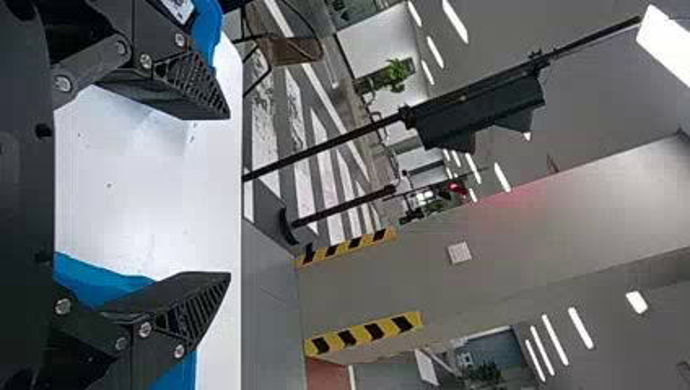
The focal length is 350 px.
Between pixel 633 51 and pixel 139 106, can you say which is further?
pixel 633 51

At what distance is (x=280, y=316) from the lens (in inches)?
86.90

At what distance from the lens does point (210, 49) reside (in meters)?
0.62

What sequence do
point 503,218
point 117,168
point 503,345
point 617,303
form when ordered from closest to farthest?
point 117,168, point 503,218, point 617,303, point 503,345

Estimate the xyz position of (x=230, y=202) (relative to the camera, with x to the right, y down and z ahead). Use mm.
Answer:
(-218, 16, 642)

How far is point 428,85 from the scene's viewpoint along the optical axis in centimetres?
841.6

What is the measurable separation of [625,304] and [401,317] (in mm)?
3049

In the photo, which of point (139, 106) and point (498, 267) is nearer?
point (139, 106)

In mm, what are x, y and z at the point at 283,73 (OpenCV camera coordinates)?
(-800, -1439, 4238)

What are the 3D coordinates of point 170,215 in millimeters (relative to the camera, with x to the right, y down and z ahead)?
(-245, 30, 478)

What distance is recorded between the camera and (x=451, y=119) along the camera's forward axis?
2.03 m

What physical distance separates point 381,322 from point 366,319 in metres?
0.10

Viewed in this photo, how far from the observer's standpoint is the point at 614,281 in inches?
85.40

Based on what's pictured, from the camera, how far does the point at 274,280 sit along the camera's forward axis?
2.30 m

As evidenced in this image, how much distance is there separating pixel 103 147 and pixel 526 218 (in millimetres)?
2340

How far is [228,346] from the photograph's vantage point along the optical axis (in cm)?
49.9

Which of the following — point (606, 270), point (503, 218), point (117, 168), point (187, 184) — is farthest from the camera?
point (503, 218)

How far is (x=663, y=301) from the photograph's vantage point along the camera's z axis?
3.05 meters

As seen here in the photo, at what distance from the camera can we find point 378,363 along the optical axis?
390.6 cm

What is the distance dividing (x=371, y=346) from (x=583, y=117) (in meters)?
2.92

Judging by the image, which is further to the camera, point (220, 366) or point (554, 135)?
point (554, 135)

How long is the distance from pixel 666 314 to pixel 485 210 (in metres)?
2.18

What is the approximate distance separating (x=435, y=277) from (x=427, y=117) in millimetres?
1010
